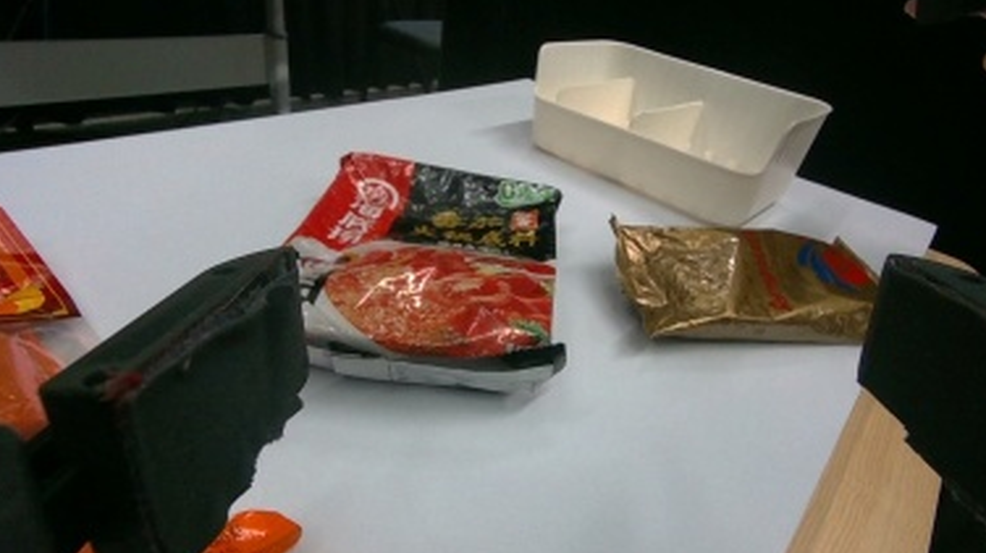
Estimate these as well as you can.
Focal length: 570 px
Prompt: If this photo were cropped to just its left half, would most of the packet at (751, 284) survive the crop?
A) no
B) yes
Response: A

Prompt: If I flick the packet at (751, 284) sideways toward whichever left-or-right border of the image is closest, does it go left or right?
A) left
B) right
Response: B

